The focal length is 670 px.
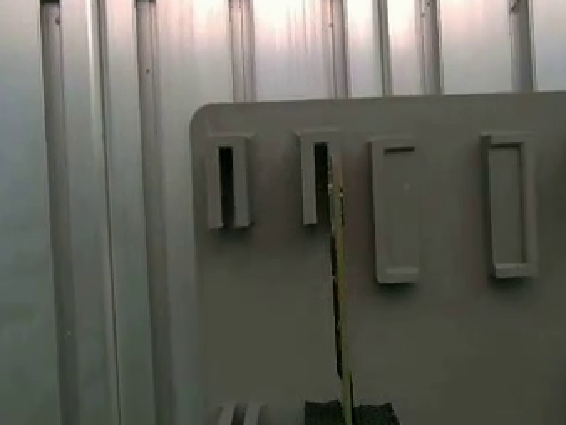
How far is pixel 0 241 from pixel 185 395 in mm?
101

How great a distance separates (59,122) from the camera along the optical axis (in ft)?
0.93

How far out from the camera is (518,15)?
0.28 m

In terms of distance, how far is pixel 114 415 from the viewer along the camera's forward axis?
0.29 meters

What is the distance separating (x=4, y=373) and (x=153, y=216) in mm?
91

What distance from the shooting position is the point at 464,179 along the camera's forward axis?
271 millimetres

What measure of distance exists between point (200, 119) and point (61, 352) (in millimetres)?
114

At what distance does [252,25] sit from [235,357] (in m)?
0.14

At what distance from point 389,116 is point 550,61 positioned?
75 mm

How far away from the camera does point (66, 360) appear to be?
28.5 centimetres

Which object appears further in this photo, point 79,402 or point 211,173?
point 79,402

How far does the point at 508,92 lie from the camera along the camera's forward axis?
0.27 meters

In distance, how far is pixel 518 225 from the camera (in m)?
0.26

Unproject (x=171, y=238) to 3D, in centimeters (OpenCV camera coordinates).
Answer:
(-4.6, 1.1, 28.1)

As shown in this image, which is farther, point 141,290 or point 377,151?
point 141,290

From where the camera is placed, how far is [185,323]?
0.28m

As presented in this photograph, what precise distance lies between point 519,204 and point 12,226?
0.687 feet

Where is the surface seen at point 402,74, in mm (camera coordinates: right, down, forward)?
(51, -59, 277)

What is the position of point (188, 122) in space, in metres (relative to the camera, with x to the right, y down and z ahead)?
(-0.040, -0.038, 0.280)

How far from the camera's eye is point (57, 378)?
0.28 m

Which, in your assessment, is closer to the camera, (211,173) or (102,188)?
(211,173)
